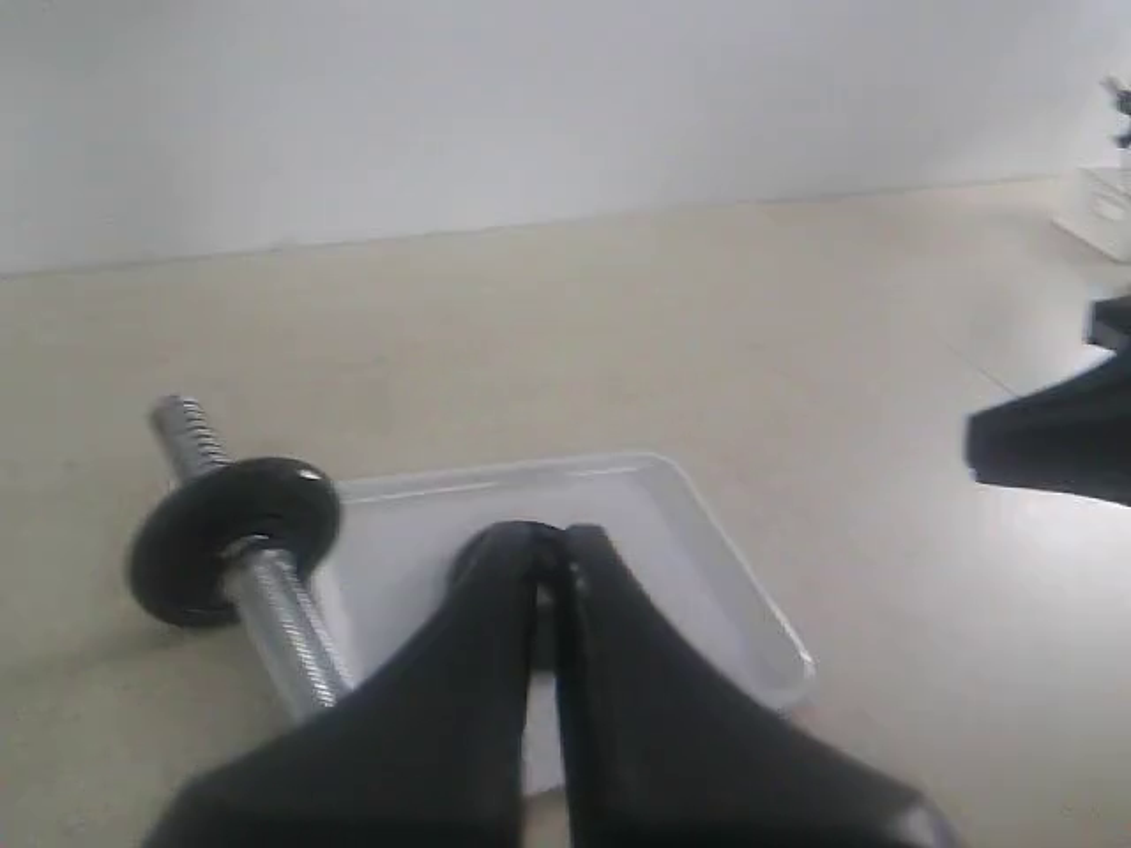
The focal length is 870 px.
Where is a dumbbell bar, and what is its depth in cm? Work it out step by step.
Location: (225, 552)
Edge pixels: (195, 626), (310, 467)
Size in pixels = √((310 - 195)² + (626 - 467)²) = 196 px
Real size ≈ 9.4 cm
Depth = focal length × real size / size in pixels = 870 × 9.4 / 196 = 41.7 cm
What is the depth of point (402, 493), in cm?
51.7
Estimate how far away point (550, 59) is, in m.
0.70
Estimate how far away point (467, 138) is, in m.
0.71
